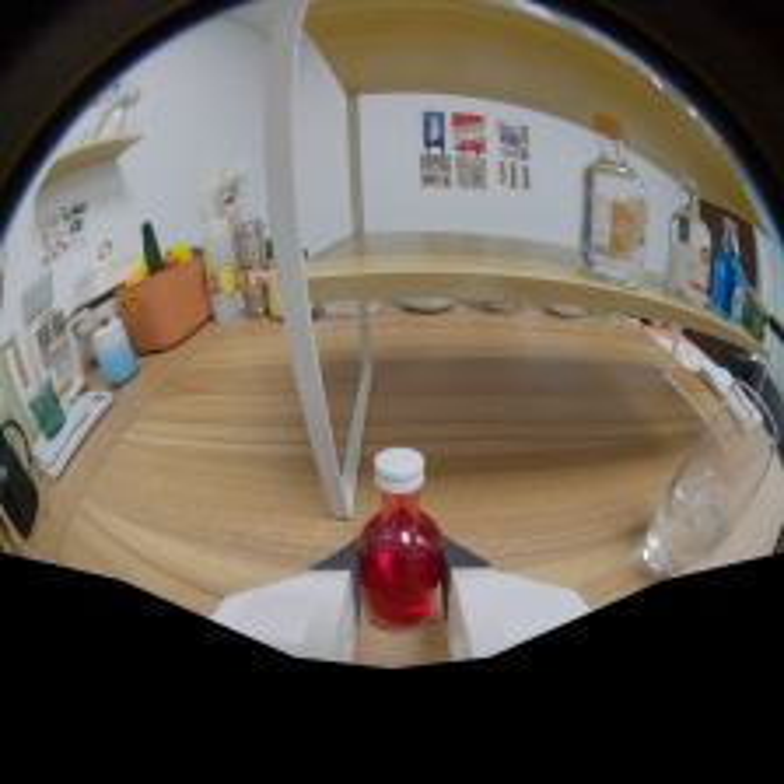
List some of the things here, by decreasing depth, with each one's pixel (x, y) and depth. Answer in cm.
1. orange storage basket: [162, 309], 41.4 cm
2. small wall shelf: [390, 264], 11.9 cm

